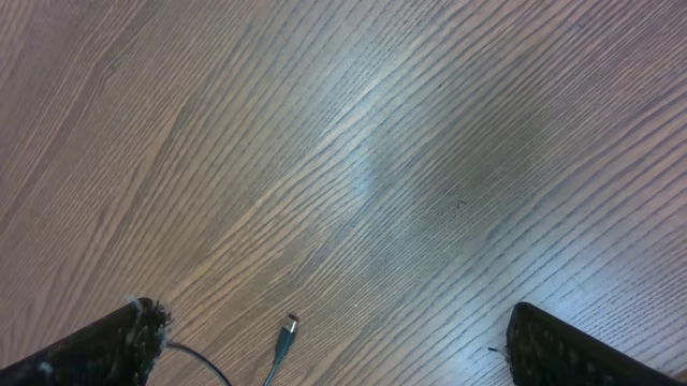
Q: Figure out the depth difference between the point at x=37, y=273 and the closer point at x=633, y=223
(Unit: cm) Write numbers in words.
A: fifteen centimetres
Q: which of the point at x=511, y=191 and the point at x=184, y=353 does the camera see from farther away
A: the point at x=184, y=353
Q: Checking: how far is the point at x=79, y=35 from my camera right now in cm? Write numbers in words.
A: thirty-six centimetres
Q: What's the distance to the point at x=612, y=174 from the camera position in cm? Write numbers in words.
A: twenty-eight centimetres
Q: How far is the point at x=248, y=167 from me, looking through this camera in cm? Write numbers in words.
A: thirty-four centimetres
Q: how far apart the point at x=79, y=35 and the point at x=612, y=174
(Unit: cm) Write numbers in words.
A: fifty-two centimetres
